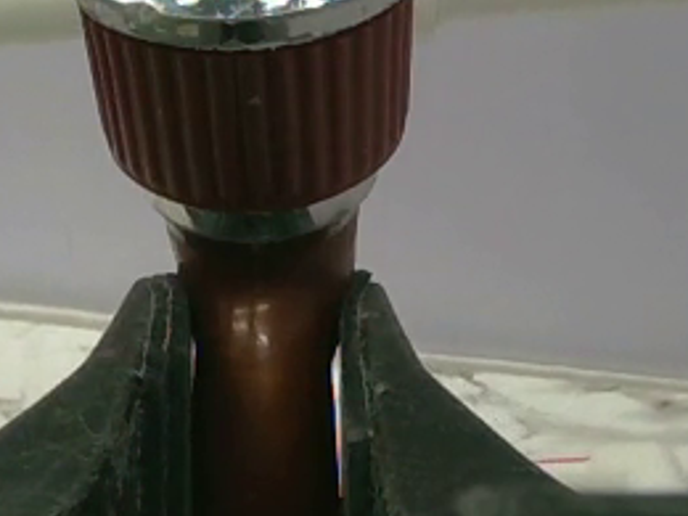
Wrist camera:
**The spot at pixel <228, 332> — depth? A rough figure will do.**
approximately 13 cm

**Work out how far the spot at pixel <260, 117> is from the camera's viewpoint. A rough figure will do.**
approximately 10 cm

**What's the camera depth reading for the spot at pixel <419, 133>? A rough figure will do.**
approximately 63 cm

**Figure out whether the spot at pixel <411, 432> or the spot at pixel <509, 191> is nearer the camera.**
the spot at pixel <411, 432>

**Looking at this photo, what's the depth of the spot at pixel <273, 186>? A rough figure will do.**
approximately 11 cm

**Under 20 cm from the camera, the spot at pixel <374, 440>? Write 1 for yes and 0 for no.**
1

